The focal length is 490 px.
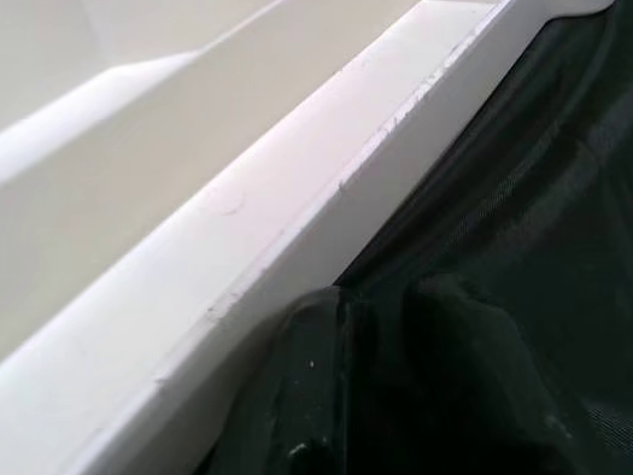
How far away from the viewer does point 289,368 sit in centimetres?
6.5

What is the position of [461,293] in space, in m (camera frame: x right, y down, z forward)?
(0.024, 0.009, 0.079)

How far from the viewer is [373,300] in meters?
0.106

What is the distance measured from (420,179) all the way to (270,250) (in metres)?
0.069

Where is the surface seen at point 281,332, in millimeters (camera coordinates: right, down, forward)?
(-5, 14, 71)

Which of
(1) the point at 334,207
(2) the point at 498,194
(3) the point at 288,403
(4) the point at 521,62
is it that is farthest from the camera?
(4) the point at 521,62

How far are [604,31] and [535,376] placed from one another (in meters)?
0.197

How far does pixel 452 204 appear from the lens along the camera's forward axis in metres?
0.131

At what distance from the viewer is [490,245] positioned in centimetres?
12.2

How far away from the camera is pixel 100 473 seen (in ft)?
0.195

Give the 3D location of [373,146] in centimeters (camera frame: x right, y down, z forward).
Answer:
(1.1, -1.8, 9.8)

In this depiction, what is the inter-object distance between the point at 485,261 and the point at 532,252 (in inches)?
0.46

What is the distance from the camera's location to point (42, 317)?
12.1cm

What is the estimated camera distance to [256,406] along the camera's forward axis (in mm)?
62

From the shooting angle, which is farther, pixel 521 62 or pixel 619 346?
pixel 521 62

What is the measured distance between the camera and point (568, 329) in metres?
0.105

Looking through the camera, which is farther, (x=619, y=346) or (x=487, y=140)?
(x=487, y=140)

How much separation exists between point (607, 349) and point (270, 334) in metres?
0.071

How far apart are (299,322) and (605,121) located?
0.134 m

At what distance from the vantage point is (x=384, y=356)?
0.092m

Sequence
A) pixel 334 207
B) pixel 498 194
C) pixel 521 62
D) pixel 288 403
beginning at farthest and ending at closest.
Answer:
pixel 521 62, pixel 498 194, pixel 334 207, pixel 288 403

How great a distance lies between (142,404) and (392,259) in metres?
0.070

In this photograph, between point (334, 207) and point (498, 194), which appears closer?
point (334, 207)
